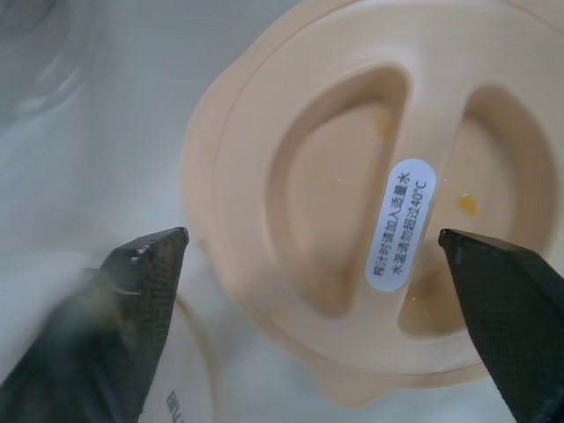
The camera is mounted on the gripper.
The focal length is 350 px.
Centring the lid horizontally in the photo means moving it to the left.
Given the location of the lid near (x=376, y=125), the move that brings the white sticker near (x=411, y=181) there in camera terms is 1 cm left, 2 cm up and 1 cm forward.
